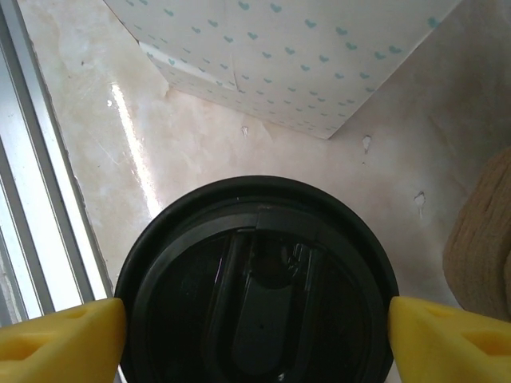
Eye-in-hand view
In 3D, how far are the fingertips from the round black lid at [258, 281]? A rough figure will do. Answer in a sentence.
The round black lid at [258, 281] lies roughly 0.01 m from the fingertips.
